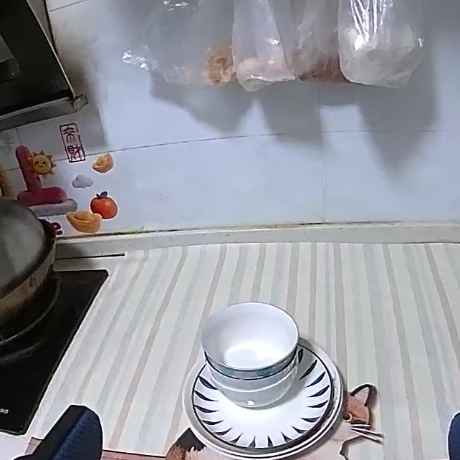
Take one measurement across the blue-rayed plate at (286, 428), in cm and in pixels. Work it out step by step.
Real size ≈ 20.0 cm
Edges: (190, 420), (343, 389)
Size in the image = sqrt((343 - 190)^2 + (420 - 389)^2) = 156 px
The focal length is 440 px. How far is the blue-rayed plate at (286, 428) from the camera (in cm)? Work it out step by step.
Distance from the camera = focal length * real size / size in the image = 440 * 20.0 / 156 = 56.4 cm
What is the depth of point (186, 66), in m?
0.588
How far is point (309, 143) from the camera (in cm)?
75.3
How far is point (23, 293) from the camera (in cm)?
62.4
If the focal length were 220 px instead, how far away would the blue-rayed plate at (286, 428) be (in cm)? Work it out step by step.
Distance from the camera = focal length * real size / size in the image = 220 * 20.0 / 156 = 28.2 cm
